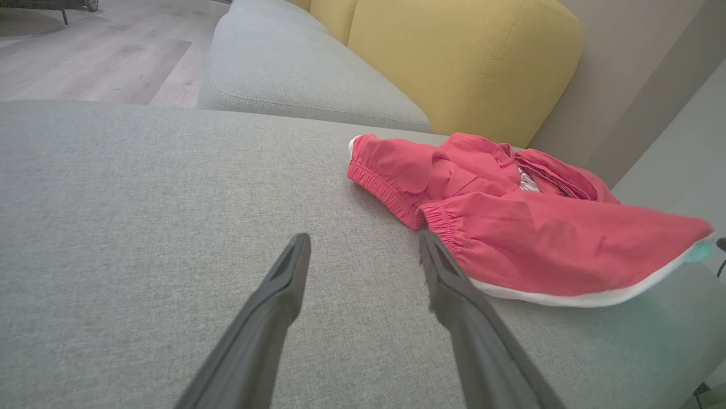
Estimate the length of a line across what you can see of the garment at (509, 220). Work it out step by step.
True span ~ 31.1 cm
Opposite edges: (351, 156), (658, 281)
Span in pixels = sqrt((658 - 351)**2 + (281 - 156)**2) = 331 px
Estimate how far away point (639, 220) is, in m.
0.277
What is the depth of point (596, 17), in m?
0.685
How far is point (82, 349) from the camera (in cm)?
13.1
